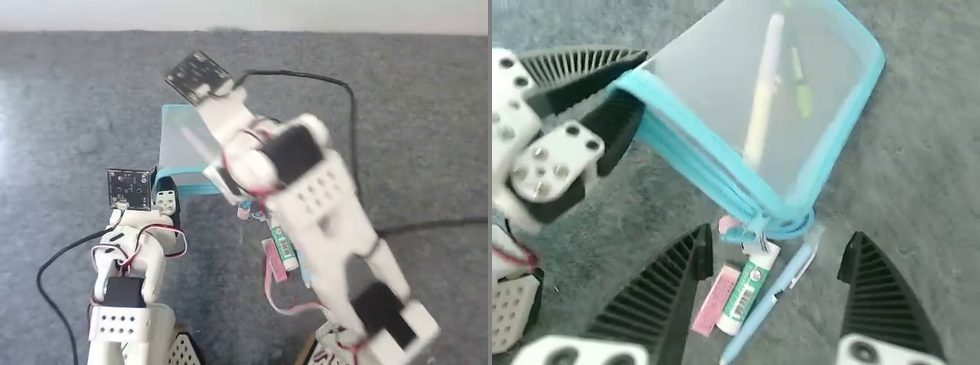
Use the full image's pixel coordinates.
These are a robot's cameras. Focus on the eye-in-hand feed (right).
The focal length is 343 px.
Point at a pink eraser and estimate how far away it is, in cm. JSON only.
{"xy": [711, 300], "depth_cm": 27.8}
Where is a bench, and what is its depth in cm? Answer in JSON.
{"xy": [919, 152], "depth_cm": 31.3}
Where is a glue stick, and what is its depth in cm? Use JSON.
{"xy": [747, 292], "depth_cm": 27.9}
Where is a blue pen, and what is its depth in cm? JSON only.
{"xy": [775, 292], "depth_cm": 29.3}
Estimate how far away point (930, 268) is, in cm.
31.0
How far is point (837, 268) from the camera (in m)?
0.302
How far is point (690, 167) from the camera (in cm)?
21.9
